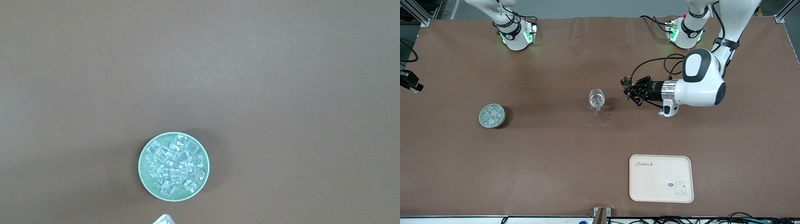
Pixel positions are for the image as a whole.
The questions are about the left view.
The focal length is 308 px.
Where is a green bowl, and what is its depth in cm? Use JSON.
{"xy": [148, 181], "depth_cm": 59.1}
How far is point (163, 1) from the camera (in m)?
0.60
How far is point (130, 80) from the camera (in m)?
0.61
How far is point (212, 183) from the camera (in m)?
0.64
